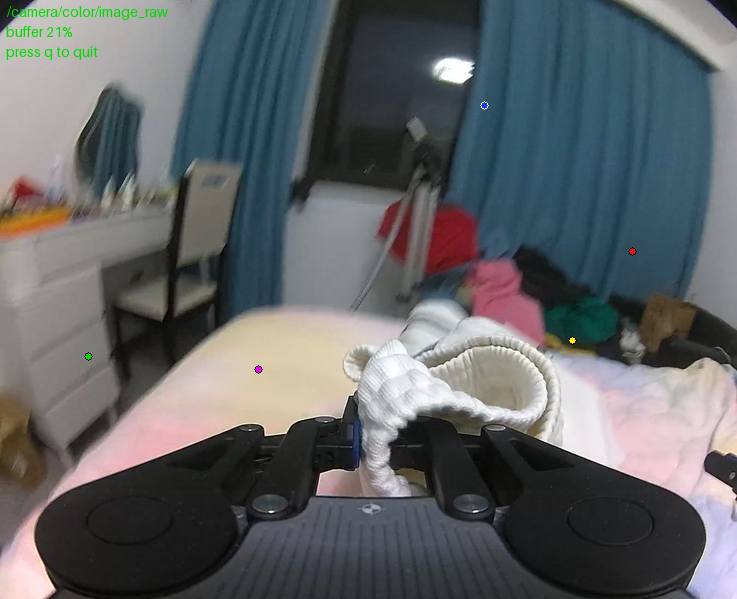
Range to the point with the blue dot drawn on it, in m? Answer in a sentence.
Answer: The distance from the camera to the point with the blue dot drawn on it is 1.47 m.
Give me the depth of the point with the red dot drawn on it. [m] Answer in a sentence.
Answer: From the viewpoint of this photo, the point with the red dot drawn on it is 1.61 m away.
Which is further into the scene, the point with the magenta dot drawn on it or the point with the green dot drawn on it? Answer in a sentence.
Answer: As for the point with the magenta dot drawn on it and the point with the green dot drawn on it, the farther away is the point with the green dot drawn on it.
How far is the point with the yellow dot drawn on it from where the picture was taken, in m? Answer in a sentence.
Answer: The depth of the point with the yellow dot drawn on it is 1.23 m.
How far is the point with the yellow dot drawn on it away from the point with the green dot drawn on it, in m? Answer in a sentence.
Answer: Taking depth into account, the point with the yellow dot drawn on it and the point with the green dot drawn on it are 1.88 m apart.
